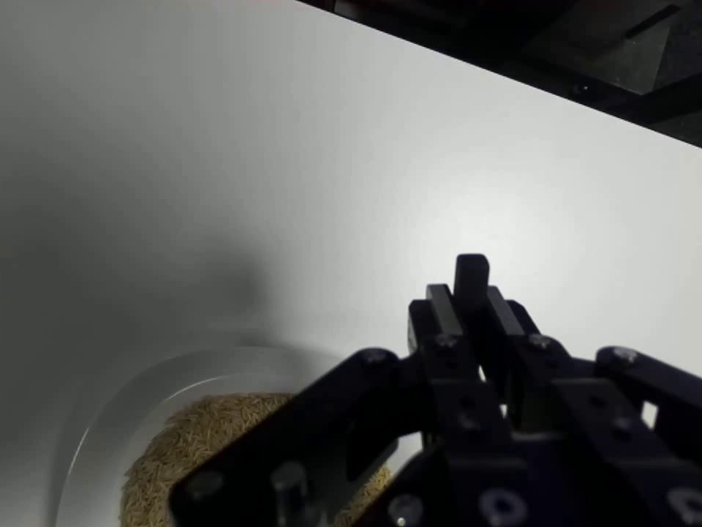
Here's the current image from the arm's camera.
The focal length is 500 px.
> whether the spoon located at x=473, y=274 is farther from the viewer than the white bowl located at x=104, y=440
No
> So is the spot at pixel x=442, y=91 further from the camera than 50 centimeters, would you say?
No
